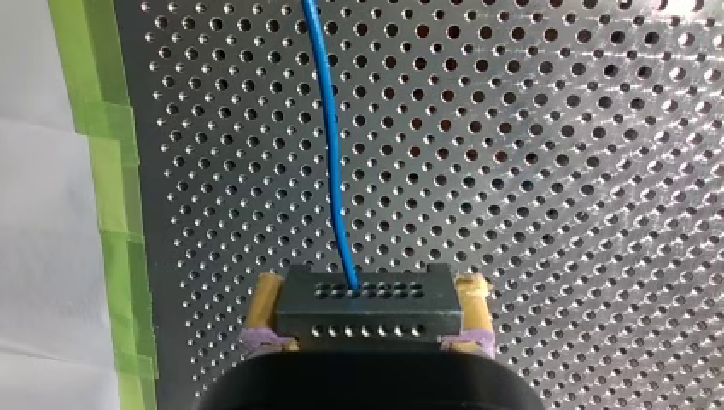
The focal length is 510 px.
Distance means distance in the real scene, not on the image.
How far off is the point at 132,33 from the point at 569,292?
0.371m

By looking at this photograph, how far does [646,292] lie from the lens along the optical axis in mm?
382

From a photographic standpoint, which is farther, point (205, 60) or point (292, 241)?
point (292, 241)

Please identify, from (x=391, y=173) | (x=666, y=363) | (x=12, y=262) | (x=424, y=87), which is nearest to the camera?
(x=424, y=87)

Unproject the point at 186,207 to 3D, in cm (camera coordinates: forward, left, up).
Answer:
(41.6, 14.3, 1.0)

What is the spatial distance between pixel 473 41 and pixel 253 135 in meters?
0.168

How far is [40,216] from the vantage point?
0.443m

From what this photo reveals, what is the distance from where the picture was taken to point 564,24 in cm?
32.0

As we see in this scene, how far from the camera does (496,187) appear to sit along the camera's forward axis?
1.214 feet

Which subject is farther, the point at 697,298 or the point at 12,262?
the point at 12,262

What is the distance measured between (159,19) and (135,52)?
31 mm

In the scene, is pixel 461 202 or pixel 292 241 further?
pixel 292 241

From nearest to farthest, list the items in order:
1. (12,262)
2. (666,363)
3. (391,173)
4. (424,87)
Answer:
(424,87) → (391,173) → (666,363) → (12,262)

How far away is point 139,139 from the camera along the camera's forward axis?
1.296 feet

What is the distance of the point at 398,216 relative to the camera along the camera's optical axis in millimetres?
391

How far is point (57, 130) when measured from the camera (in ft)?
1.326

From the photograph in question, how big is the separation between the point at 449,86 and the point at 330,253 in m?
0.157

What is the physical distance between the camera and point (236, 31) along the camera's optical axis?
35.2 centimetres

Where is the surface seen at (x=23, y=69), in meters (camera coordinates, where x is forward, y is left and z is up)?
(0.389, 0.258, 0.113)

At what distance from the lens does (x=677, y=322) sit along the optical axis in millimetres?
388

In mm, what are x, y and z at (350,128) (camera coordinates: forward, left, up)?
(366, 9, 65)

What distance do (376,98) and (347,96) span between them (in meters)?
0.020

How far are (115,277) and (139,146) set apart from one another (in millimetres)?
128
